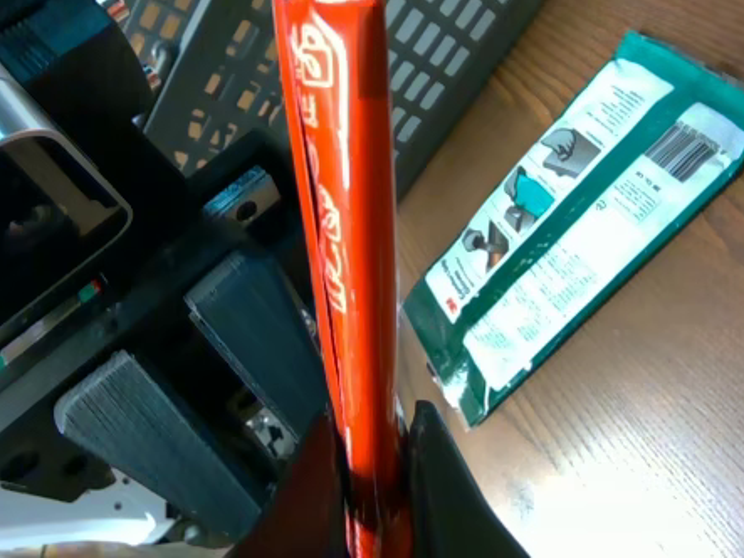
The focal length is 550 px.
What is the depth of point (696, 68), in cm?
36.6
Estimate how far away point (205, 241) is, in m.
0.121
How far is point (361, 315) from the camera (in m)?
0.069
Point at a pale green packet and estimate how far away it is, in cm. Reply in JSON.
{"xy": [647, 145], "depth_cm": 37.1}
